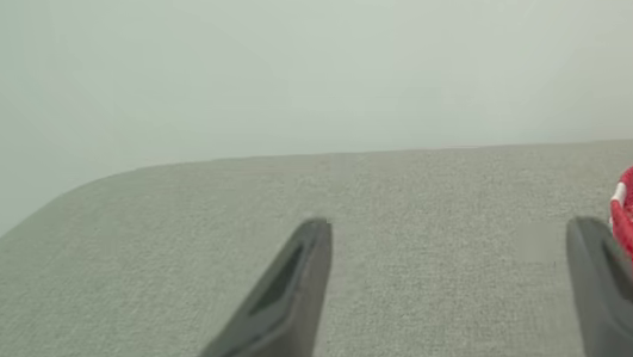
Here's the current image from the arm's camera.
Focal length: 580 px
Prompt: Is the separation between the spot at pixel (535, 277) and the camera under 13 centimeters? (Y/N)
Response: N

Prompt: What's the depth to the spot at pixel (368, 289)?
Response: Approx. 31.2 centimeters

Prompt: What is the depth value of the spot at pixel (53, 71)?
Response: Approx. 72.9 centimeters

Prompt: What's the range from the camera to the spot at pixel (515, 234)?
Response: Approx. 33.1 centimeters

